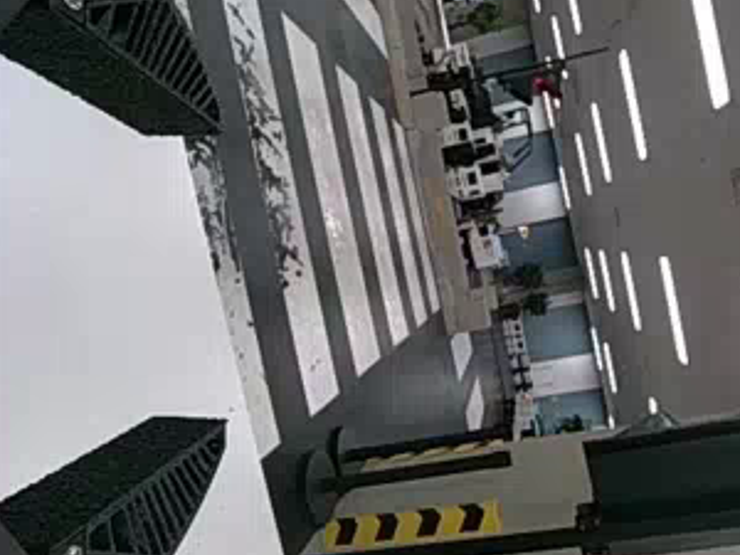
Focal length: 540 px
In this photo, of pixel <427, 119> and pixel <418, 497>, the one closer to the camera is pixel <418, 497>.
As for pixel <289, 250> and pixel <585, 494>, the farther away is pixel <289, 250>.
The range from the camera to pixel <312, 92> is 3.46 m.
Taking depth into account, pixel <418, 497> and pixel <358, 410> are 0.80 m apart.
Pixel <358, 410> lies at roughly 3.16 m from the camera.
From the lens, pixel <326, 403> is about 2.75 m away.
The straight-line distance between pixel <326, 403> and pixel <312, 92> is 1.96 m.
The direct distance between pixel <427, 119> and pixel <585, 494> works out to 5.28 m.
